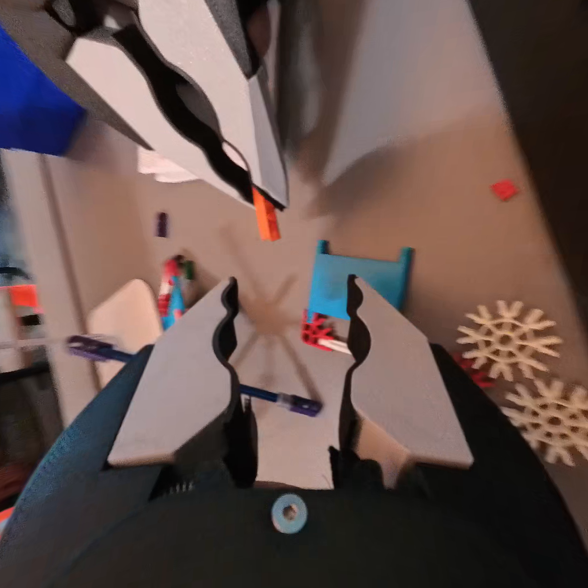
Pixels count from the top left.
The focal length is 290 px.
> What distance is the spot at (x=227, y=284) from the camera at in centimeters?
~12.4 centimetres
> Is the spot at (x=371, y=358) nearer to the point the photo was taken from than the spot at (x=442, y=133)? Reply YES or NO.
YES
> How far is the spot at (x=257, y=389) from where the picture was taken in centimeters?
~18.8 centimetres
> Need depth of the spot at (x=110, y=558) from the camera. [centimeters]
~4.2 centimetres
> Need depth of the spot at (x=411, y=219) from the camera. [centimeters]
~16.3 centimetres
> Depth reading at the spot at (x=372, y=452) in centimeters?
~6.6 centimetres
